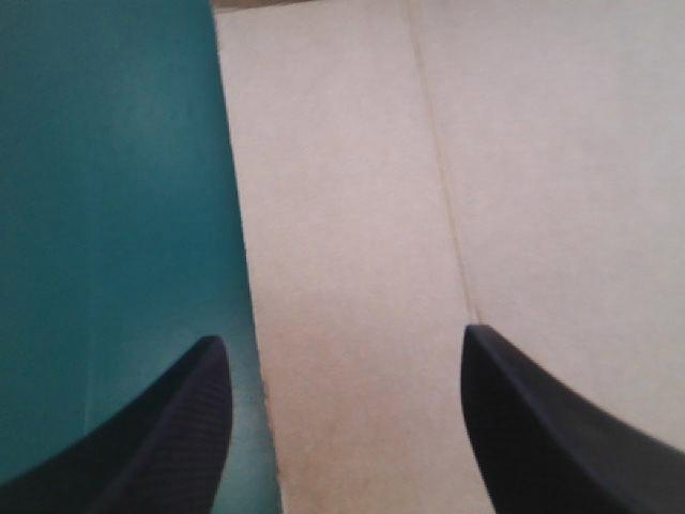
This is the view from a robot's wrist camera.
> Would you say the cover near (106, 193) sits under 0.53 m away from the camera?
Yep.
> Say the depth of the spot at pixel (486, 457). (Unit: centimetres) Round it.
10 cm.
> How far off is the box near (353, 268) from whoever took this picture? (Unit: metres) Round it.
0.26 m.
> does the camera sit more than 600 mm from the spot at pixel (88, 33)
Nope.
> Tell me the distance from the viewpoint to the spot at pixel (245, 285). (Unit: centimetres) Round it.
27 cm.
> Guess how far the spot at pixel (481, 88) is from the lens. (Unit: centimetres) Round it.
27 cm.
